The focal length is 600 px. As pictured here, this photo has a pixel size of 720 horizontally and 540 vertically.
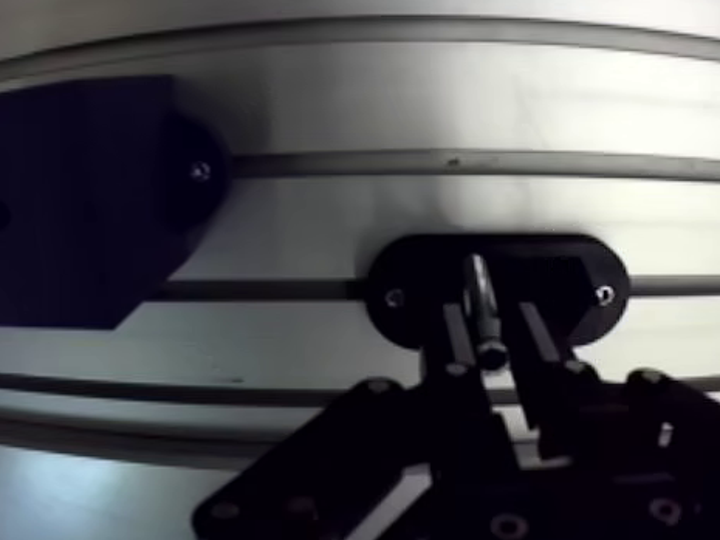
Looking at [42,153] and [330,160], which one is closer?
[42,153]

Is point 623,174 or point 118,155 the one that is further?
point 623,174

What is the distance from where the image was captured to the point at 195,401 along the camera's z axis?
0.852 ft

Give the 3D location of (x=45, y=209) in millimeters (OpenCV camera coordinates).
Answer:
(-93, -18, 157)

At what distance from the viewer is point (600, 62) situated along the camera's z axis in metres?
0.199

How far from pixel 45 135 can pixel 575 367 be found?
0.509 feet

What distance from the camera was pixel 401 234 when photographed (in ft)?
0.744

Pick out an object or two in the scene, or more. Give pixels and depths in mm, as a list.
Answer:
- flat black oval plate [569,270]: 215 mm
- dark block [39,192]: 155 mm

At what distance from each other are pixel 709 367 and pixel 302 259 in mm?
189

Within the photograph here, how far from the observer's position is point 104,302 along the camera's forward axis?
16.5cm

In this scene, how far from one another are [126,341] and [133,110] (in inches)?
4.45

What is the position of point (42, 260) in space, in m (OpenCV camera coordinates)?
(-0.096, -0.003, 0.162)

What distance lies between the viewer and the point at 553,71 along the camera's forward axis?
0.202 metres

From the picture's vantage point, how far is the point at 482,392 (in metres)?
0.127

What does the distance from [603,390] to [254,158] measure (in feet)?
0.511

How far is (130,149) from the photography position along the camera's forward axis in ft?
0.581

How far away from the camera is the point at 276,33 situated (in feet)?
0.684

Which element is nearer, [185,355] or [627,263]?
[627,263]
